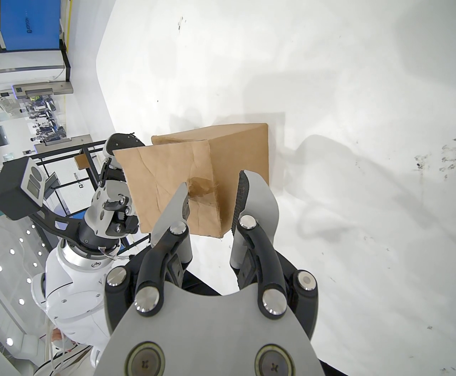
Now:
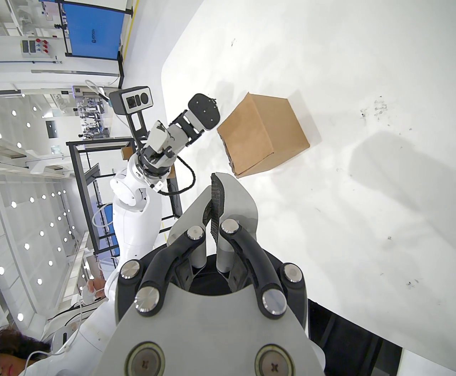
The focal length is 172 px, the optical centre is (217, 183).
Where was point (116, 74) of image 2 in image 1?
[61, 66]
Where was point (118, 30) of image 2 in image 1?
[56, 15]
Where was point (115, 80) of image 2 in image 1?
[61, 73]
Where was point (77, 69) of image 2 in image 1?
[15, 66]
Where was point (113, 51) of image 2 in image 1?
[54, 40]
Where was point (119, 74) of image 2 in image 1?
[64, 65]
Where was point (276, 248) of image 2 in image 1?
hidden
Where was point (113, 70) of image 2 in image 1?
[57, 61]
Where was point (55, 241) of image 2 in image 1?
[28, 261]
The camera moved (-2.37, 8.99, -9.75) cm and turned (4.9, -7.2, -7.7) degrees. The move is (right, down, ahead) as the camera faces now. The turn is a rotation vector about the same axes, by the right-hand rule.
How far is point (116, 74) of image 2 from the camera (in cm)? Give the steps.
In image 1: (61, 66)
Lens distortion: too large to triangulate
Depth by eye ≈ 383.2 cm
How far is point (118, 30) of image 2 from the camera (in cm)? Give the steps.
In image 1: (56, 15)
Lens distortion: too large to triangulate
Depth by eye ≈ 307.3 cm
